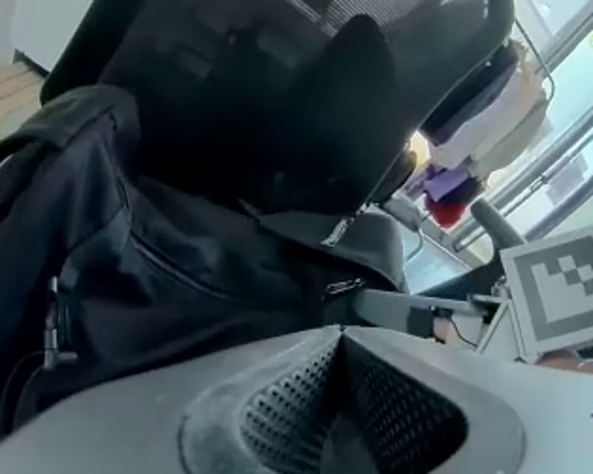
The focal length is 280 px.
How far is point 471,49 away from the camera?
333 millimetres

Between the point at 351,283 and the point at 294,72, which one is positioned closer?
the point at 351,283

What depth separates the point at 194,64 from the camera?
0.959 ft

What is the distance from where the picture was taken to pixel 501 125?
49.06 inches

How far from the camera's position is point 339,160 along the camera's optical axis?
1.340ft

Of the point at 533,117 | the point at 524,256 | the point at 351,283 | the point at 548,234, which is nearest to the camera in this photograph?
the point at 524,256

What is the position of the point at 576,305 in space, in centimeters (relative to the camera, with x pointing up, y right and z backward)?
(-4.6, 15.4, -11.6)

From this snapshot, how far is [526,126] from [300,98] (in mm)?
1623

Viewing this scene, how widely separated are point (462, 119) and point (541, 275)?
1.411 metres

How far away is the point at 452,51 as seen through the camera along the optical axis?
1.088 ft

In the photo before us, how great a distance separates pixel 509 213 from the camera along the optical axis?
2.295 meters

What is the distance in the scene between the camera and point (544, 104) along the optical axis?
1.140m

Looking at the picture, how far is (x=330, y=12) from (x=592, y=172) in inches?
134.37

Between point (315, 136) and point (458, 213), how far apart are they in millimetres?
1847

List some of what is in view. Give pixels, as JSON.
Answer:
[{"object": "black bag", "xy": [108, 266]}]

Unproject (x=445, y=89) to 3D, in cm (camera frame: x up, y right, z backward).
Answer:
(22.8, 22.9, -36.7)

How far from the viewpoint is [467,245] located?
8.478 feet

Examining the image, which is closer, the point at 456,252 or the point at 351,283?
the point at 351,283
